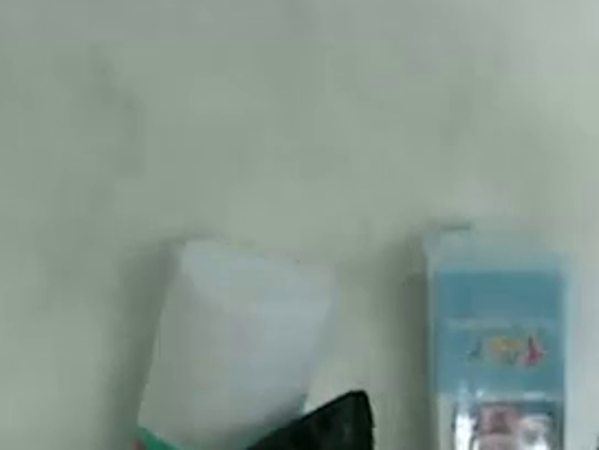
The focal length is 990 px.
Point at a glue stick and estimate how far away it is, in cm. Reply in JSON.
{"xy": [223, 351], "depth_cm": 12.3}
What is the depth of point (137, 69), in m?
0.125
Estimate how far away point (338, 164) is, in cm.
12.9
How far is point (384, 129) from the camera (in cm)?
12.8
